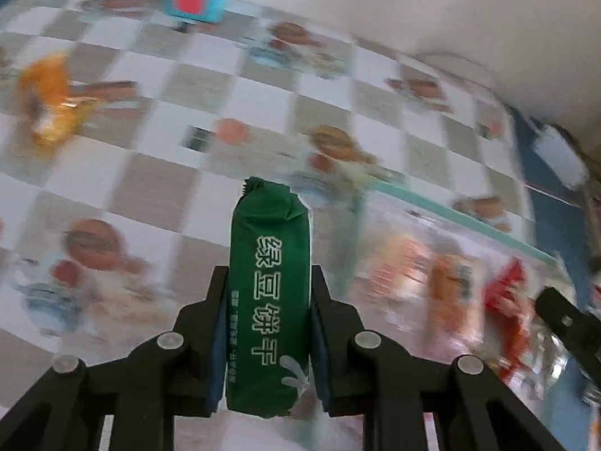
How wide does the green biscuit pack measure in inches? 0.9 inches
